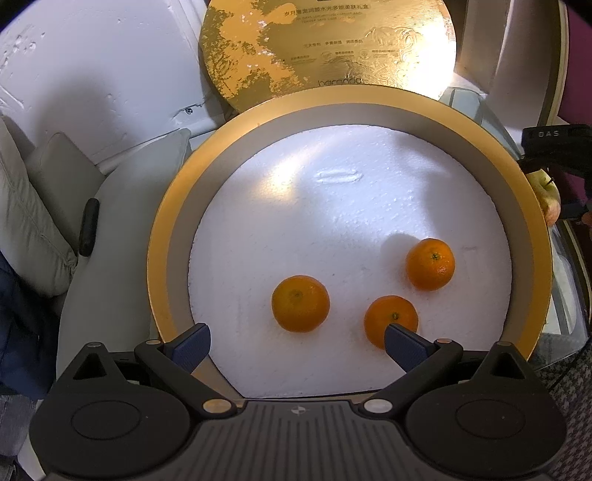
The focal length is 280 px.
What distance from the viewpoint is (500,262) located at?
0.23m

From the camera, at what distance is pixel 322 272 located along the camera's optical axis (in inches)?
10.20

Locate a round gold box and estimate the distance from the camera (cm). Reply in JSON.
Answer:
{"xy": [163, 237], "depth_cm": 24.5}

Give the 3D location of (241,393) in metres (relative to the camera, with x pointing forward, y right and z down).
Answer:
(0.224, -0.054, 0.123)

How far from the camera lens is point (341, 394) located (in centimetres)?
21.1

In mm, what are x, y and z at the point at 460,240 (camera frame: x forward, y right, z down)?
(245, 162, -18)

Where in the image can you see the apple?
(548, 196)

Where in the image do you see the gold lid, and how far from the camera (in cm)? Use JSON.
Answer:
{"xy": [326, 48], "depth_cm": 28.4}

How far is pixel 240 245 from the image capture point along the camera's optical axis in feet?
0.94

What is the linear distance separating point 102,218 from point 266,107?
0.981 ft

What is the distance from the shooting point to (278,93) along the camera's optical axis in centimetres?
32.0

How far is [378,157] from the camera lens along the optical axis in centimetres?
30.1

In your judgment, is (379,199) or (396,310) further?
(379,199)

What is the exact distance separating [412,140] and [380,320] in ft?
0.78

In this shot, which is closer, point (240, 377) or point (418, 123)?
point (240, 377)

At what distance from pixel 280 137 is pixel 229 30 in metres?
0.19

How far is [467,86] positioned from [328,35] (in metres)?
0.32

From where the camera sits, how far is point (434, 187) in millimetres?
274

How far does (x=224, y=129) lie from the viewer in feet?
0.92

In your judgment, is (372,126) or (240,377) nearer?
(240,377)
